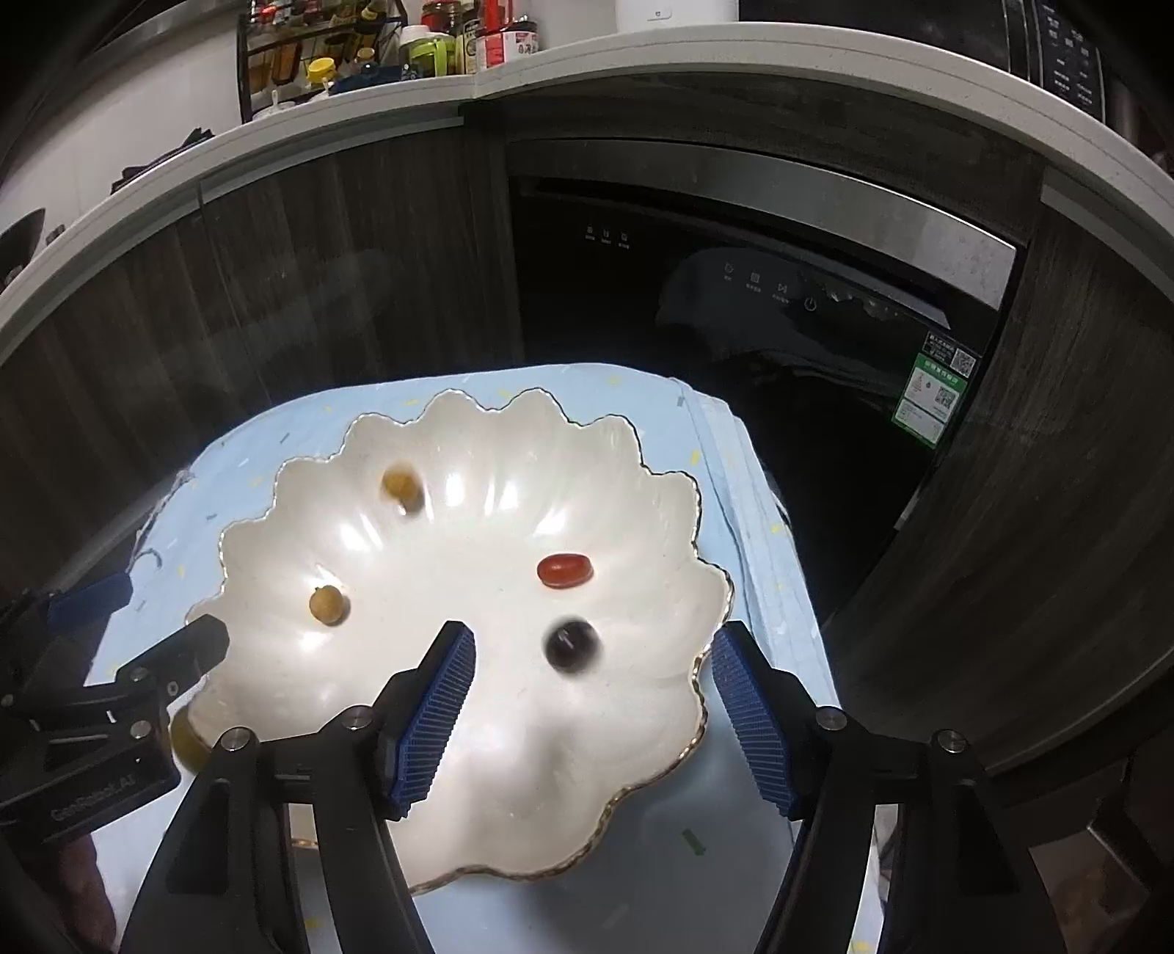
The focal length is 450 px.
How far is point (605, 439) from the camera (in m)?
0.264
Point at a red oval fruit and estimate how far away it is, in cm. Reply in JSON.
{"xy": [562, 570], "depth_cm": 24.9}
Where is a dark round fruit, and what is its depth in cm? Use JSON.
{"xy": [571, 647], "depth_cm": 22.2}
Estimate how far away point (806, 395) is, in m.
0.365
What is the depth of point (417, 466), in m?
0.293
